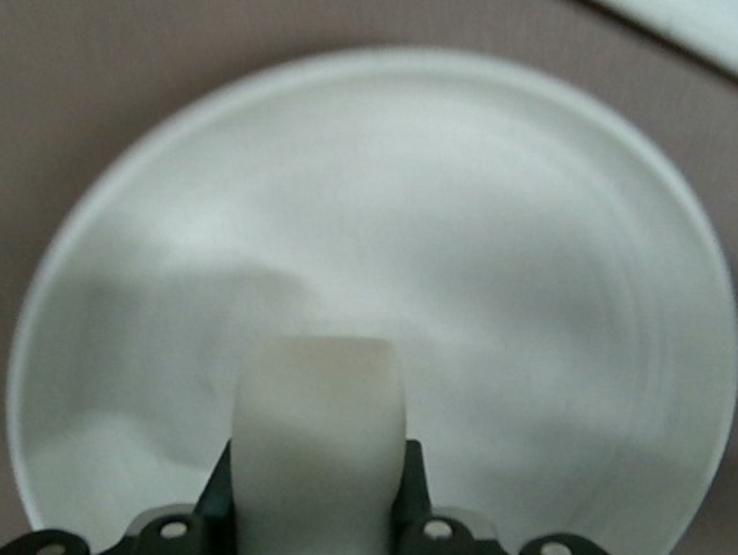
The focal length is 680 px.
(1) What depth does the camera see the pale bun near x=317, y=427 at in mm?
Solution: 128 mm
(2) Which of the spot at pixel x=319, y=74 and the plate near x=502, y=222 is at the front, depth-wise?
Solution: The spot at pixel x=319, y=74
(3) Is distance camera to the spot at pixel x=421, y=515 smaller than 61 mm? Reply YES or NO.
Solution: NO
(4) Given the spot at pixel x=534, y=458 and the spot at pixel x=560, y=44, return the one closer to the camera.
Solution: The spot at pixel x=560, y=44
